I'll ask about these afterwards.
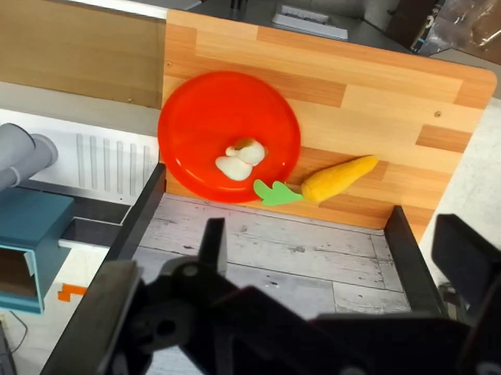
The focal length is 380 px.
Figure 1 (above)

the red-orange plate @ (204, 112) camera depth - 49.0 cm
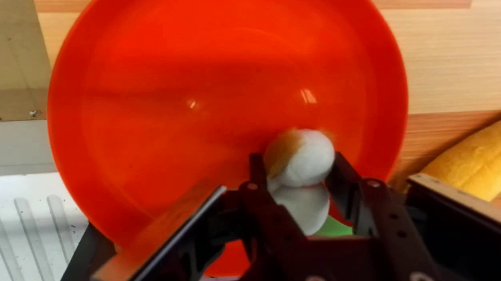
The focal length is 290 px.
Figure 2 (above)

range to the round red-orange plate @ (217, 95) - 15.8 cm
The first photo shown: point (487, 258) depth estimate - 11.1 cm
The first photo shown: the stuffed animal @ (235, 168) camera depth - 49.0 cm
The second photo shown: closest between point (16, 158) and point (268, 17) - Point (268, 17)
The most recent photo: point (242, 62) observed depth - 15.3 cm
